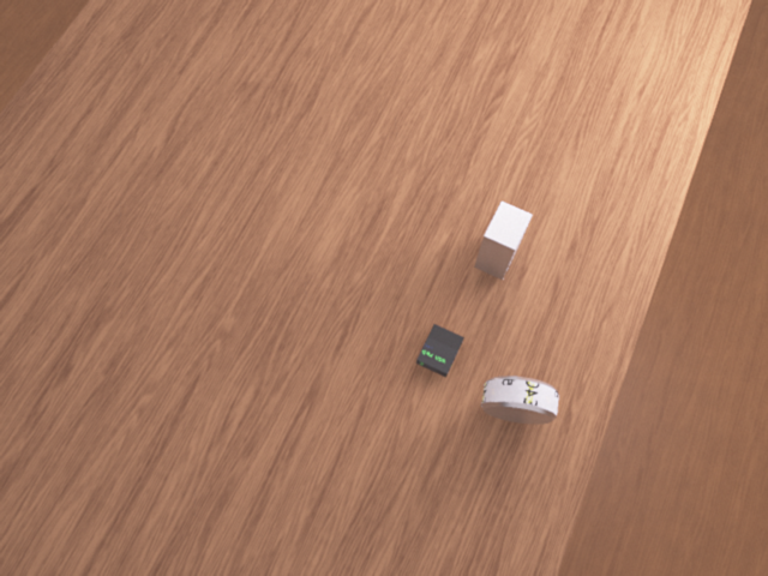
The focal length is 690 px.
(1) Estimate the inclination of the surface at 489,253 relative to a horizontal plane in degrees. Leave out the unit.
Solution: 90
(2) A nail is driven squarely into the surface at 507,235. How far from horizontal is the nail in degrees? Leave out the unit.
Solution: 90
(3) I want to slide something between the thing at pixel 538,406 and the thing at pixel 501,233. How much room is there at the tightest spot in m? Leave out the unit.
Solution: 0.146
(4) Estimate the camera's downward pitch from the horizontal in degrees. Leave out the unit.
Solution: 69
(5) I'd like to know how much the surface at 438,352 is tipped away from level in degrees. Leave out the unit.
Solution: 0
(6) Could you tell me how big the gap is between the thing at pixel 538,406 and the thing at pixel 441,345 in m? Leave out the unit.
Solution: 0.048
